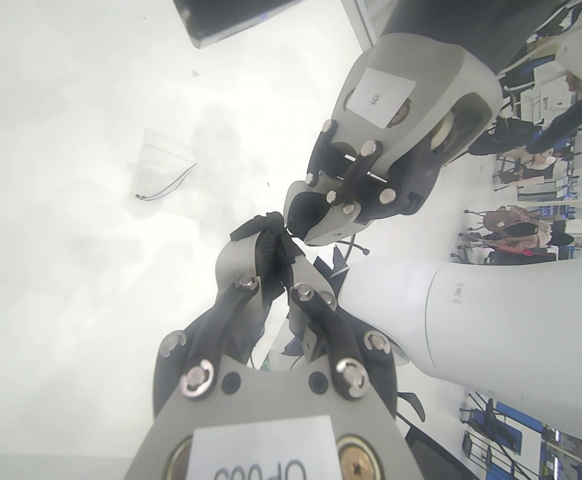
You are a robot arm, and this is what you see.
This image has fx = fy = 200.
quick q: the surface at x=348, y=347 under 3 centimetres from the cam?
No.
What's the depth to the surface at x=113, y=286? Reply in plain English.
Maybe 27.6 centimetres.
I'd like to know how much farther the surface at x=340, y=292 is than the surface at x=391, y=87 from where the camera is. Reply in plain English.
Looks like 42.1 centimetres.
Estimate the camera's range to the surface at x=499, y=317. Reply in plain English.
That's 29.4 centimetres.
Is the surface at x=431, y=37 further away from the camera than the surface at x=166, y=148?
No.
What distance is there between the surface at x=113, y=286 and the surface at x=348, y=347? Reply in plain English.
My estimate is 32.6 centimetres.
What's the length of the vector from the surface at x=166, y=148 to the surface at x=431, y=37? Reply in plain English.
~32.4 centimetres
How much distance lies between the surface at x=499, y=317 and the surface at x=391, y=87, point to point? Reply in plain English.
My estimate is 37.5 centimetres.
